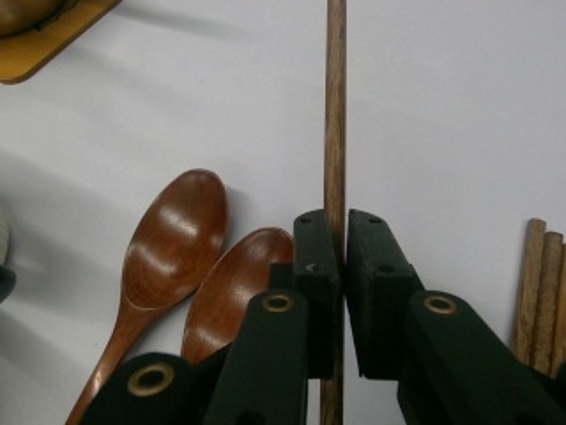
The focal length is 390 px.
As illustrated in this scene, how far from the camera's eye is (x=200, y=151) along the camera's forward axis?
21.1 cm

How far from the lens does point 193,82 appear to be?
0.786 ft

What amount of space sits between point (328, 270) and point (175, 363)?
3.3 centimetres

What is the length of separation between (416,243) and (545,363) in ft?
0.214

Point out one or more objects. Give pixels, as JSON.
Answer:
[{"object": "single wooden chopstick", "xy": [335, 107]}]

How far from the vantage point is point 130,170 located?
209mm

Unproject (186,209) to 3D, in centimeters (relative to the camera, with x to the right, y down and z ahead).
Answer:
(-4.3, -0.1, 17.4)

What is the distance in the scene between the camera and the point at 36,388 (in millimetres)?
158

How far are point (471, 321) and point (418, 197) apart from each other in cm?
12.7

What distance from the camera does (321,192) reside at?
0.625ft

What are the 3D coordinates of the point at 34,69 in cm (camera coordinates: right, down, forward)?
(-16.3, -9.3, 25.7)

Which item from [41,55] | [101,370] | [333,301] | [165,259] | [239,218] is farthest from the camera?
[41,55]

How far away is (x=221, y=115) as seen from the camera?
0.731 ft

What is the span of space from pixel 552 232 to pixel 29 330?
0.230 m

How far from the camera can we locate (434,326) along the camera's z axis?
0.205ft

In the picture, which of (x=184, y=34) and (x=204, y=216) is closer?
(x=204, y=216)

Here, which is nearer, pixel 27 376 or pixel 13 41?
pixel 27 376

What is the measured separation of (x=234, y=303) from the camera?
0.153m
